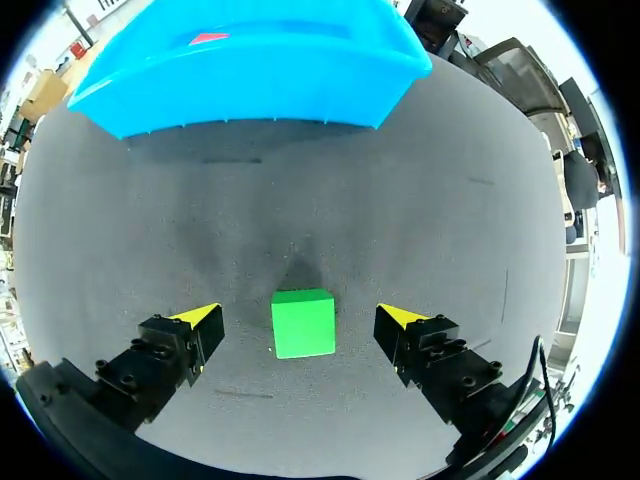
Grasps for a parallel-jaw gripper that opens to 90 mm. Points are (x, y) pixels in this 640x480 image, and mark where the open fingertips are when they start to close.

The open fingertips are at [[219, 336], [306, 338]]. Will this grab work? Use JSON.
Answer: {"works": false, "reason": "finger_hits_object"}

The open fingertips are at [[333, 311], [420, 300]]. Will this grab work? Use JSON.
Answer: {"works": false, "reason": "finger_hits_object"}

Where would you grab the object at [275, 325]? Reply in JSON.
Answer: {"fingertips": [[255, 317], [346, 313]]}

